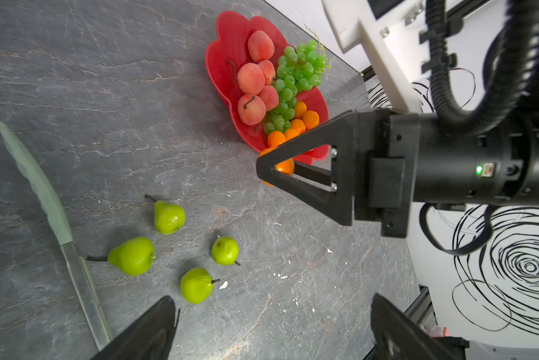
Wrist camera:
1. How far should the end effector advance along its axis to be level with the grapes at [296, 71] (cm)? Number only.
36.1
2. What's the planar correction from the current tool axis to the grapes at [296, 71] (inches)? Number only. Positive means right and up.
(+1.6, +3.3)
